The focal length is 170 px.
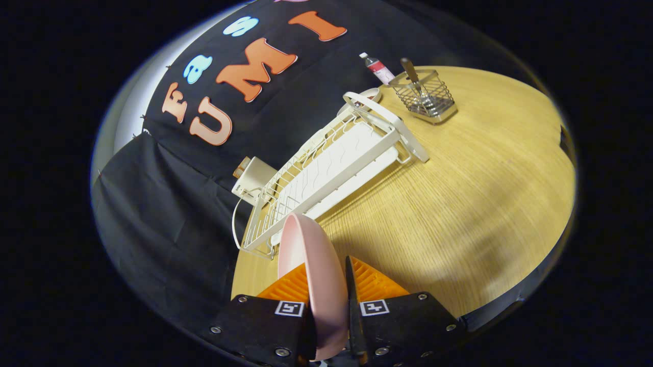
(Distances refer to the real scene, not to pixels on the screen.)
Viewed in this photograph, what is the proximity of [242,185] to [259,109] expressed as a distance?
43.6 centimetres

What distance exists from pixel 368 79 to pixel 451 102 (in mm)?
537

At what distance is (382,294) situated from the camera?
0.253 ft

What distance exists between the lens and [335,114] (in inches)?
28.00

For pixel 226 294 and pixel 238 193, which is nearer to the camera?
pixel 238 193

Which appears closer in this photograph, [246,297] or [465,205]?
[246,297]

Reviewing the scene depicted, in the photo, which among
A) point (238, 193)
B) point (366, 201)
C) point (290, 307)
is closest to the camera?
point (290, 307)

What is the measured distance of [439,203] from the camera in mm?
177

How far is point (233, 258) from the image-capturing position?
2.599ft

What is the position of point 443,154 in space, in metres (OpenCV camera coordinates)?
(0.177, -0.065, 0.214)

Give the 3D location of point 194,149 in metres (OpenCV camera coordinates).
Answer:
(-0.839, -0.290, 0.739)

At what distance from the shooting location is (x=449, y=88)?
10.85 inches

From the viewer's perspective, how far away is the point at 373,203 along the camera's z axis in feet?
0.863

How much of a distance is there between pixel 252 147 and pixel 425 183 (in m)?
0.861

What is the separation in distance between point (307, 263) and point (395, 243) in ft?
0.436

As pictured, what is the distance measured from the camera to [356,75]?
564mm

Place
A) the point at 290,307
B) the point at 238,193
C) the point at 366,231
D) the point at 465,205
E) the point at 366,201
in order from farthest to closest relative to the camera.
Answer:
the point at 238,193 → the point at 366,201 → the point at 366,231 → the point at 465,205 → the point at 290,307

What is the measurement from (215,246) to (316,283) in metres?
0.986

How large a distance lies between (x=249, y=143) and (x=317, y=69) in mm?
556

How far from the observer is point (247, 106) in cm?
64.0

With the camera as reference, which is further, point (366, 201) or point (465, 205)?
point (366, 201)

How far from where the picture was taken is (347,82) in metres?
0.594

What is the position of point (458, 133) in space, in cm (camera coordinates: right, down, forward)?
(21.7, -11.0, 20.6)
